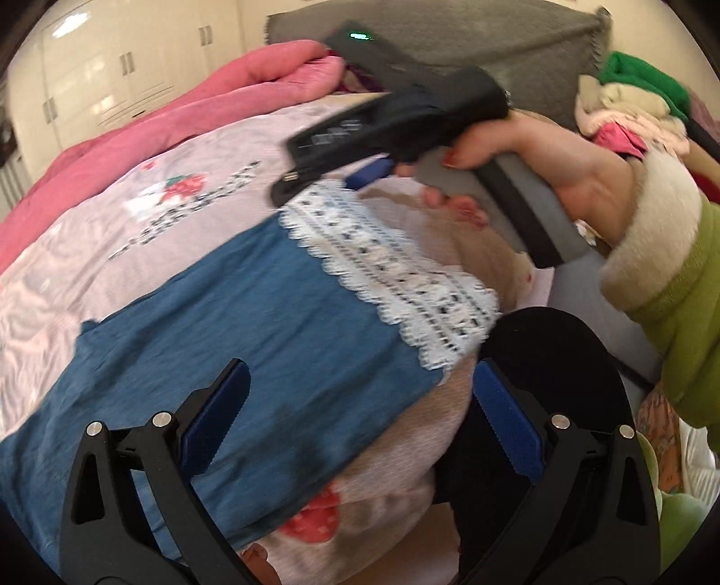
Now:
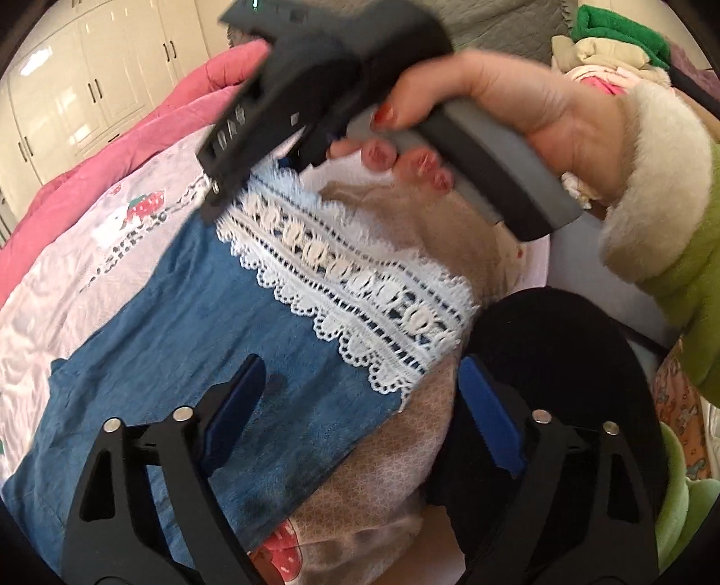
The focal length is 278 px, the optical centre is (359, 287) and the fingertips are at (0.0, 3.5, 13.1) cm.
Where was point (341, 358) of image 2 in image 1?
[400, 339]
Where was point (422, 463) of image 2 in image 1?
[447, 435]
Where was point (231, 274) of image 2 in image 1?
[300, 260]
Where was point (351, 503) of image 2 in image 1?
[389, 466]
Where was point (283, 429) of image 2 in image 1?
[348, 394]
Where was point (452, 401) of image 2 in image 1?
[471, 390]
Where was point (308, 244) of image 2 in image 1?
[373, 248]
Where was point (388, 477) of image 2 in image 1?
[420, 445]
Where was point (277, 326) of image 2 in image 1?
[345, 309]
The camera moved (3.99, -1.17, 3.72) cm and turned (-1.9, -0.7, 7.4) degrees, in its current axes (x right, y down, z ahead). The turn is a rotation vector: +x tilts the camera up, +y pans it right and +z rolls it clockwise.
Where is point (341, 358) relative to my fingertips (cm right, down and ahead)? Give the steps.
Same point in image 1: (400, 339)
Lens distortion: small
Corrected for the turn = (400, 339) rotated by (1.9, 0.7, -7.4) degrees = (409, 324)
Parallax in x = 409 - 341 = 68 px
Pixels from centre = 409 - 359 = 50 px
Depth = (focal length · move right - pixels from centre · move ahead) / parallax = (278 · 3.99 - 50 · 3.72) / 68 = (1109.22 - 186) / 68 = 923.22 / 68 = 13.6 cm
Right of the camera = (x - centre x) · depth / focal length = (341 - 359) · 13.6 / 278 = -0.9 cm
Down from the camera = (y - centre y) · depth / focal length = (358 - 287) · 13.6 / 278 = 3.5 cm
From the fingertips = (right, down, depth) - fingertips = (-0.9, 3.5, 13.6) - (0.0, 3.5, 13.1) = (-0.9, 0.0, 0.5) cm
Is that point where the fingertips would close? maybe
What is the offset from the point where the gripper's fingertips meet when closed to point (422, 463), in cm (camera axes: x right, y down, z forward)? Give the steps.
Same point in image 1: (447, 435)
Lens distortion: too large to triangulate
Depth by eye ≈ 12.7 cm
Right of the camera ≈ 3.4 cm
Down from the camera ≈ 9.7 cm
From the fingertips = (right, down, depth) - fingertips = (3.4, 9.7, 12.7) - (0.0, 3.5, 13.1) = (3.4, 6.2, -0.4) cm
Is that point where the fingertips would close? no
